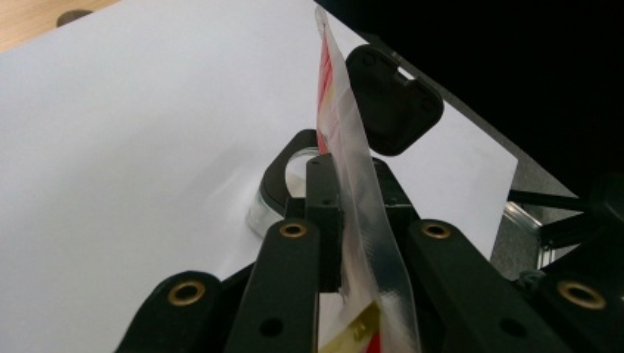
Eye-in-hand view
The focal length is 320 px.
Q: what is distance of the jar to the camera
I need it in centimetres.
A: 22.3 cm
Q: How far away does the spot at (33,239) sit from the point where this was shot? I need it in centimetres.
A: 23.0 cm
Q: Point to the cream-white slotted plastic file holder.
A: not in the image
